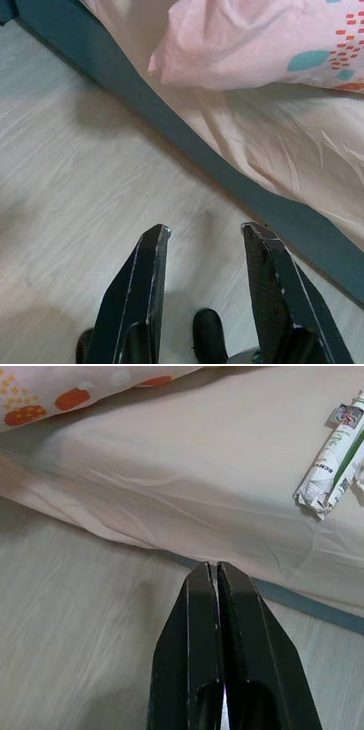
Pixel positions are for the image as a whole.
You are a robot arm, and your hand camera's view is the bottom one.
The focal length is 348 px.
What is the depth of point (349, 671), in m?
0.648
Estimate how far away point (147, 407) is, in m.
0.346
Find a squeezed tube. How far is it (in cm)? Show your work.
Position in the image: (343, 445)
Edge pixels: (327, 439), (362, 458)
Size in the image = √((362 − 327)² + (458 − 439)²) = 40 px
True size ≈ 3.5 cm
Depth = focal length × true size / size in the image = 348 × 3.5 / 40 = 30.4 cm
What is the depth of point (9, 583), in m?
0.751
